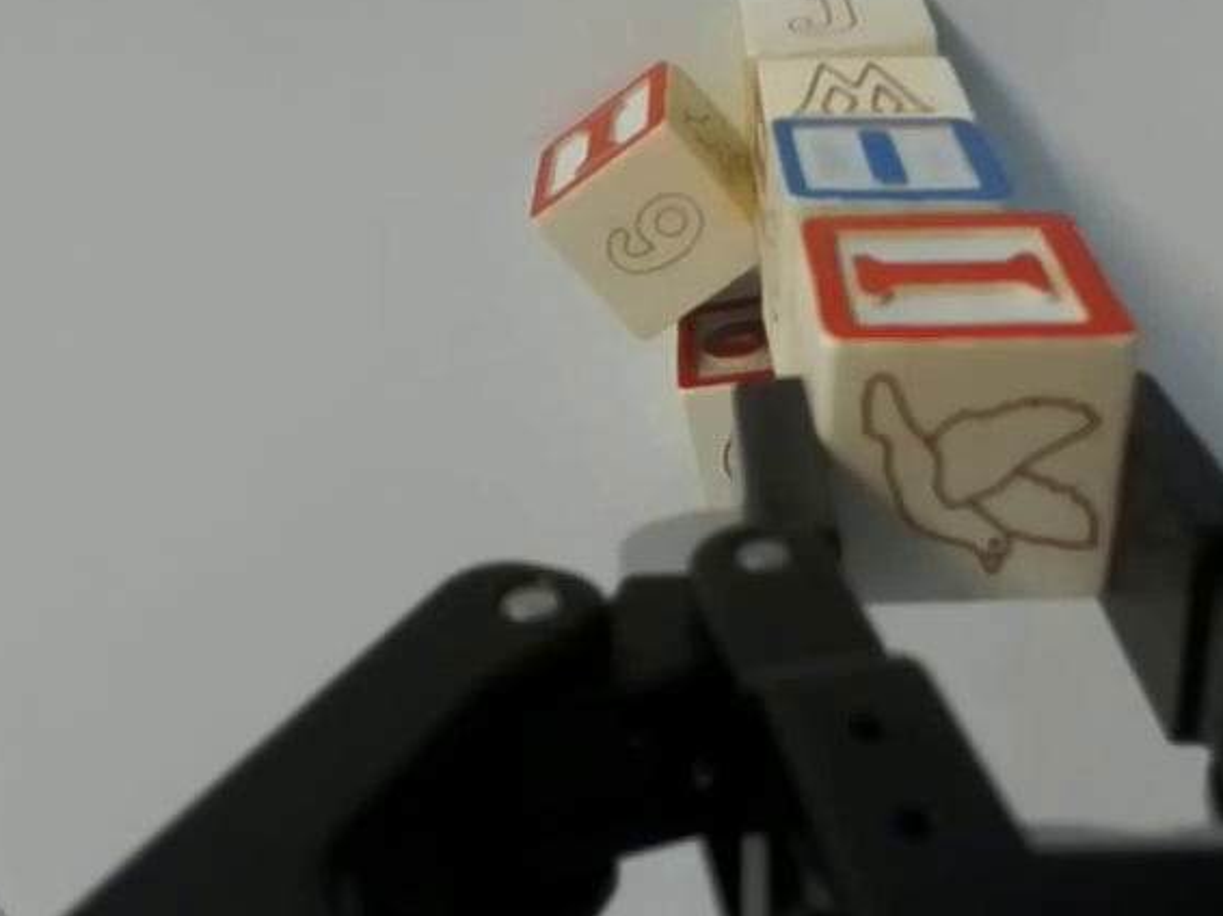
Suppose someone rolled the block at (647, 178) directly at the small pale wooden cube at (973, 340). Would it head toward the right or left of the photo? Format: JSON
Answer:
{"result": "right"}
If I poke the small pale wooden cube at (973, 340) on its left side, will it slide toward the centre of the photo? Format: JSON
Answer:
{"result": "no"}
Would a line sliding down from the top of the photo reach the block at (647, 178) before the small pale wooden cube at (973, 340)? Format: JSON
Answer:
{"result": "yes"}
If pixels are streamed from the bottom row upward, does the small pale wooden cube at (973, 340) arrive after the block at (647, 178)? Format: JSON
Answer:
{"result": "no"}
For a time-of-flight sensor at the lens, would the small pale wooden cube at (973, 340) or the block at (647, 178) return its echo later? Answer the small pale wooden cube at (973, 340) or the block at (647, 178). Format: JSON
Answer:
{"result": "the block"}
